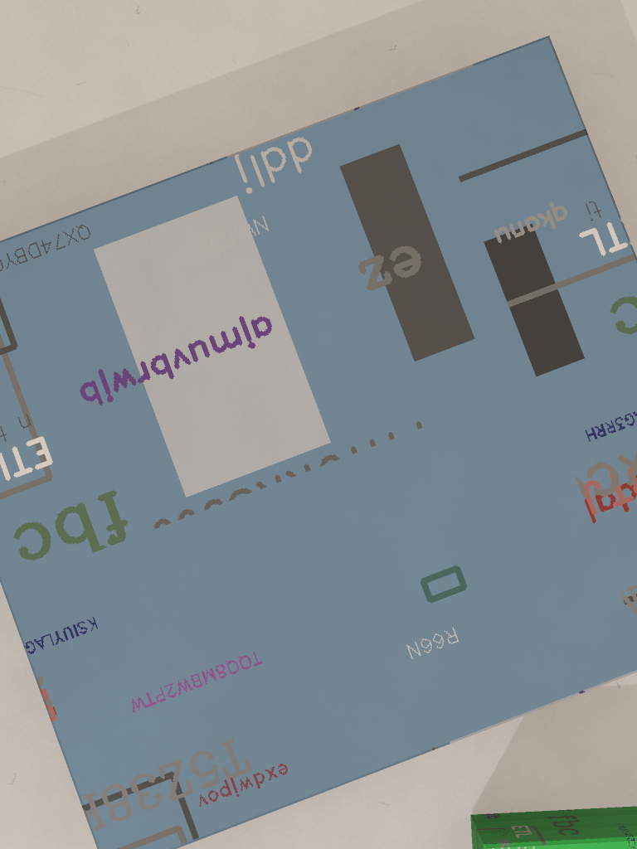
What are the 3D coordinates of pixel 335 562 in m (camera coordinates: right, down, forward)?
(0.005, 0.037, 0.304)

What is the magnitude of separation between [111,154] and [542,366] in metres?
0.142

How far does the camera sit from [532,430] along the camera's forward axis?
1.002 ft

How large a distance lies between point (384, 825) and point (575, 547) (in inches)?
3.92

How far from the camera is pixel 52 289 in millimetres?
307

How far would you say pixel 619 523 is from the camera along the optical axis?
0.304 meters

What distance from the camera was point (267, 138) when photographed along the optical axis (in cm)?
33.5

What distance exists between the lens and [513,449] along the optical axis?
1.001ft

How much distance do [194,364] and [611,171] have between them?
138 millimetres

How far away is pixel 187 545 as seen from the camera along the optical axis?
30.4cm

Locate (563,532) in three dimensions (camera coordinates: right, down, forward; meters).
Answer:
(0.066, 0.029, 0.304)

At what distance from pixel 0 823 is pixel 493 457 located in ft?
0.583

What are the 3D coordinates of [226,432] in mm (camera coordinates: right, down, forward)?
(-25, 2, 306)

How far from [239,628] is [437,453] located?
0.072 m

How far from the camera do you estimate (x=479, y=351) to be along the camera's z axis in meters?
0.306

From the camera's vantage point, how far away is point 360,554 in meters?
0.304

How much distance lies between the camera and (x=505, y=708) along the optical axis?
0.302 m

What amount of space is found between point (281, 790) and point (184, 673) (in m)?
0.041
